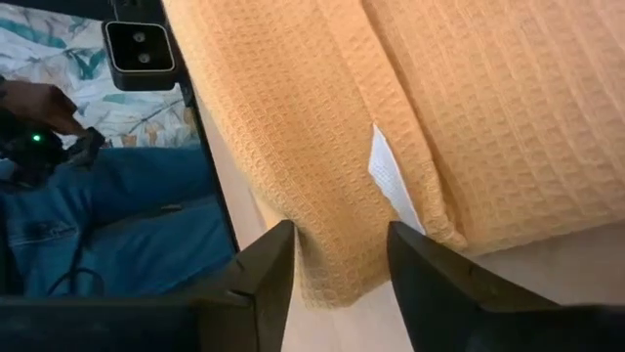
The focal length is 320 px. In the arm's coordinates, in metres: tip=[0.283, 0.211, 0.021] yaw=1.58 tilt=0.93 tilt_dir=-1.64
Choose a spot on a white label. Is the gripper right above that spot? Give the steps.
White label: at (393, 181)
Going straight down, the gripper lands at: (344, 231)
Error right in the picture ≈ 0.011 m
Error up in the picture ≈ 0.019 m
Picture right, in the arm's axes = (cos(yaw), sin(yaw)) = (cos(1.58), sin(1.58)) = (-0.009, 1.000)
Picture up, in the arm's axes = (-sin(yaw), cos(yaw)) = (-1.000, -0.009)
Move = error right × picture right + error up × picture up = 0.011 × (-0.009, 1.000) + 0.019 × (-1.000, -0.009) = (-0.019, 0.011) m
New position = tip + move = (0.283, 0.211) + (-0.019, 0.011) = (0.264, 0.222) m
Length of the move = √((-0.019)² + 0.011²) = 0.022 m
Lined up (within 0.02 m)? 0.022 ≥ 0.02, so no
